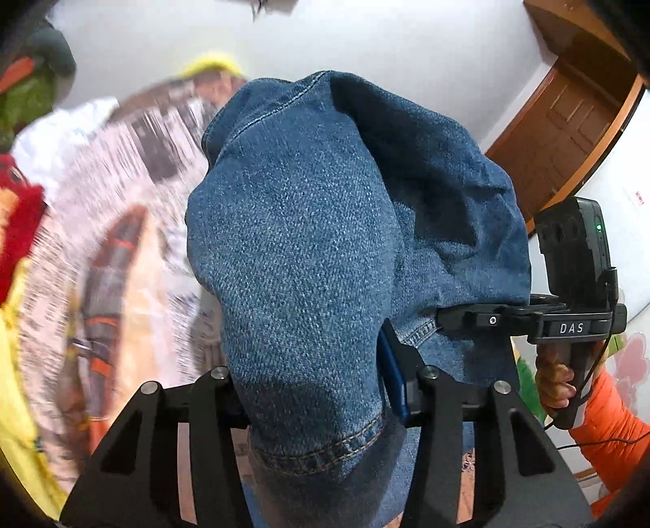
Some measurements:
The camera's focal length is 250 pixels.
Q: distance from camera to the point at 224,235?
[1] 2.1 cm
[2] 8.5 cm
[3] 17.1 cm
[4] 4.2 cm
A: 2
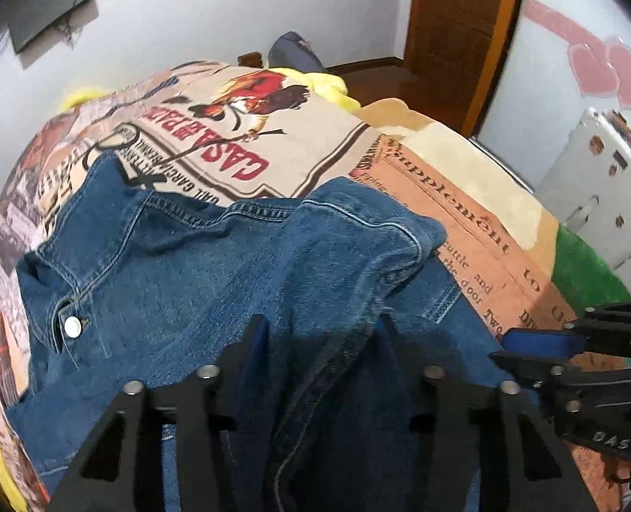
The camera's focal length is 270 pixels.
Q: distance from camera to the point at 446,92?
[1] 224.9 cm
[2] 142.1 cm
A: 2
